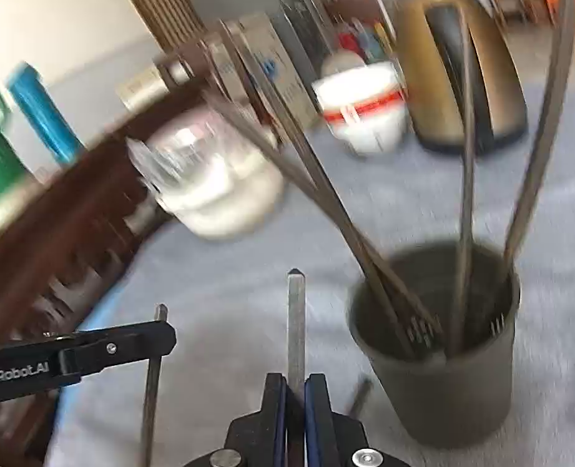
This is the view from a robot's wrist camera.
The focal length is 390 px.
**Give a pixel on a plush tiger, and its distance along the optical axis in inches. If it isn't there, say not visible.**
not visible

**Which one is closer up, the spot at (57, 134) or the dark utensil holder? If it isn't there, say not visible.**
The dark utensil holder

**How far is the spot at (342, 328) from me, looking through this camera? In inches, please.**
12.0 inches

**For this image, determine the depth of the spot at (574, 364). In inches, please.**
7.2 inches

